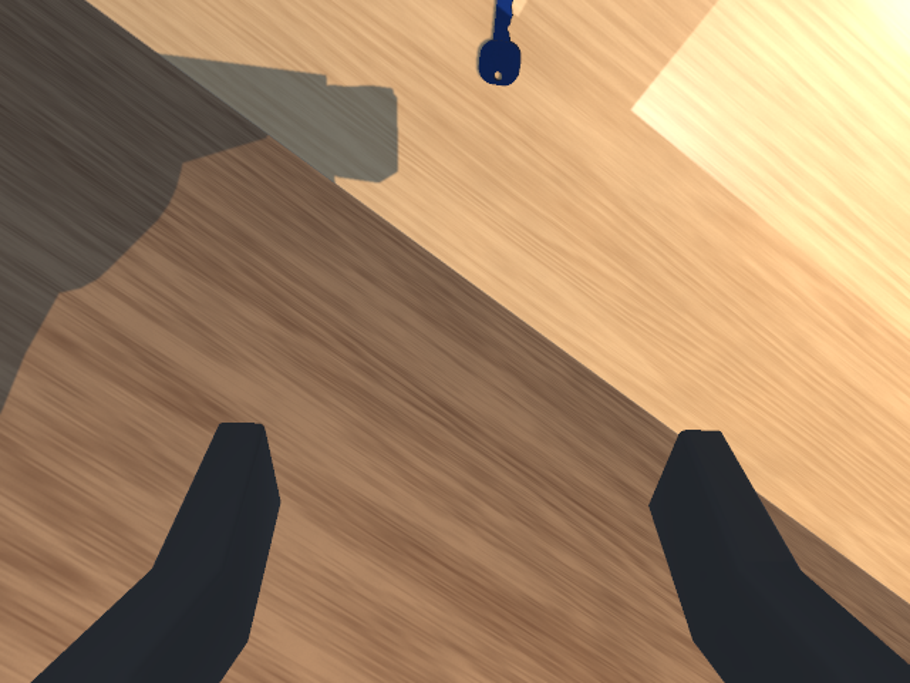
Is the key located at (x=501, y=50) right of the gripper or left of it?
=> Right.
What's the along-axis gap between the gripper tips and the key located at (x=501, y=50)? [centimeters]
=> 21.3 cm.
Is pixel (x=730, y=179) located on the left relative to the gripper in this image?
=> No.
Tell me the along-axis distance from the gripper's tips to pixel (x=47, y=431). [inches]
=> 3.9 in.
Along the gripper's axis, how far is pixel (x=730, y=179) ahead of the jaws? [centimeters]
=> 18.2 cm.
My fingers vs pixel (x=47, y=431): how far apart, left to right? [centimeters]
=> 16.8 cm to the left.
